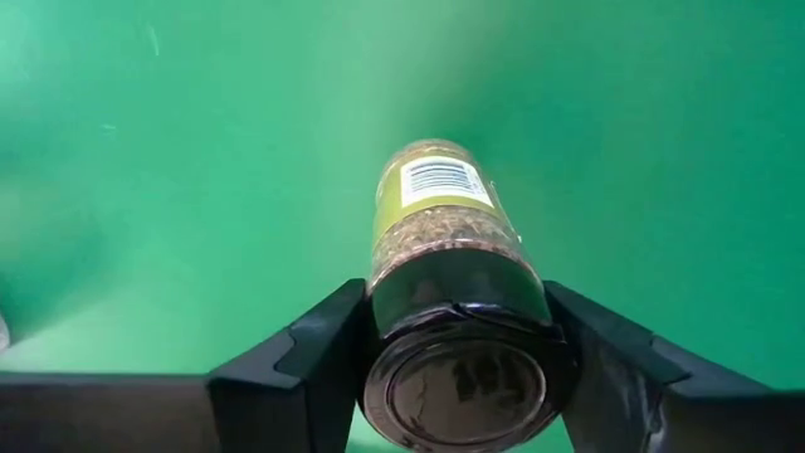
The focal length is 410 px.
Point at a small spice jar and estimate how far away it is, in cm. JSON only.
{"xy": [468, 388], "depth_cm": 7.5}
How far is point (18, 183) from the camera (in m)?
0.25
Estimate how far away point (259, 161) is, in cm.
21.9
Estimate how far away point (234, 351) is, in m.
0.28
